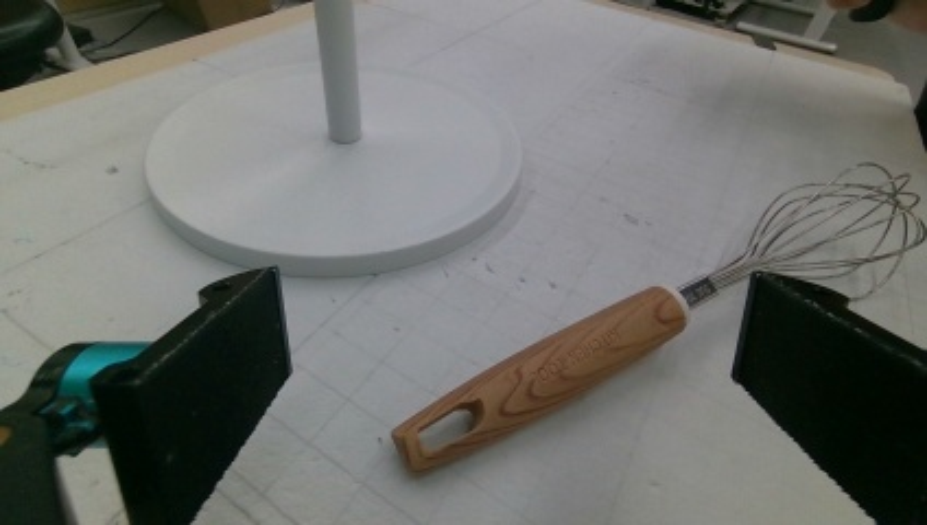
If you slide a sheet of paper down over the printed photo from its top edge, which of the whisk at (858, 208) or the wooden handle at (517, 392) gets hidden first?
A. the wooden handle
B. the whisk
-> B
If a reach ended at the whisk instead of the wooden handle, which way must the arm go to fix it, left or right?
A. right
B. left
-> B
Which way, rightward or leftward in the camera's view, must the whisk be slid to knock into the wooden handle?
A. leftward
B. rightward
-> A
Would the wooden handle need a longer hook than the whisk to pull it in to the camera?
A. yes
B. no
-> B
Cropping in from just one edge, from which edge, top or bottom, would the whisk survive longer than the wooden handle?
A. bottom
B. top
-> A
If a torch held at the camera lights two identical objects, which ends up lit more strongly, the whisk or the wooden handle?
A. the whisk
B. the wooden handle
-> B
